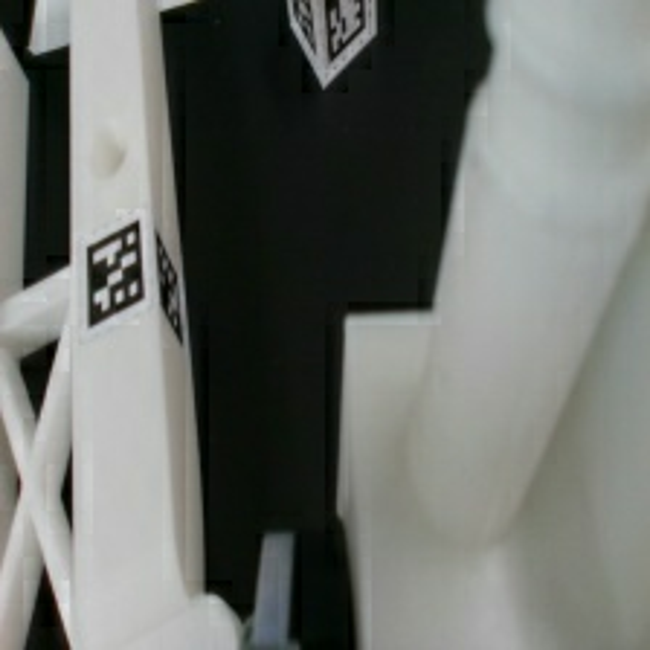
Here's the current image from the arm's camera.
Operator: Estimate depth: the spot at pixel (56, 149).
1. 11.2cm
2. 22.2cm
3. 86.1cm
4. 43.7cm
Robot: 2
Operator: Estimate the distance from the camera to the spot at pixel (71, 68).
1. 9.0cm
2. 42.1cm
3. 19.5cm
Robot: 3
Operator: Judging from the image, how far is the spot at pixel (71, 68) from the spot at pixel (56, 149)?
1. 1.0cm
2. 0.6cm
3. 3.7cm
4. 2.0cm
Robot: 3
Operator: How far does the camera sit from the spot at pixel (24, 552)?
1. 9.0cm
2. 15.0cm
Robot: 2
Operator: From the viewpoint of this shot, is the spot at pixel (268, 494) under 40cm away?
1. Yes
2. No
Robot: 1
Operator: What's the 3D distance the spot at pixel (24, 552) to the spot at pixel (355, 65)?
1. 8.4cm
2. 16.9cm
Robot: 2
